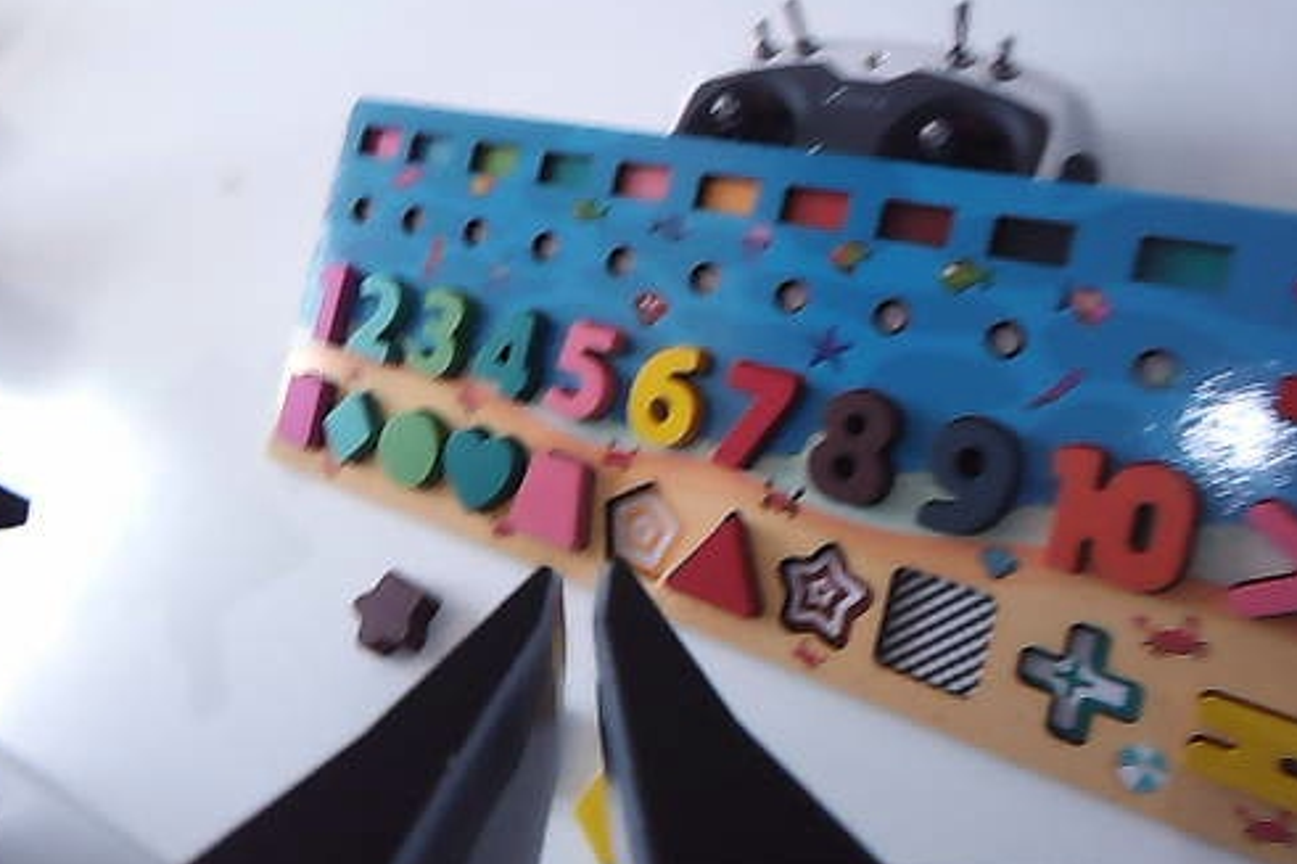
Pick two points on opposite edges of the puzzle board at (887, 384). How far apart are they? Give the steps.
True size ≈ 17.2 cm
Edge pixels: (820, 683), (936, 170)
Size in the image = √((936 − 820)² + (683 − 170)²) = 526 px
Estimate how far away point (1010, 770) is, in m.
0.361
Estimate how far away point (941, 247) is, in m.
0.392
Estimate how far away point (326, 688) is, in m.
0.475
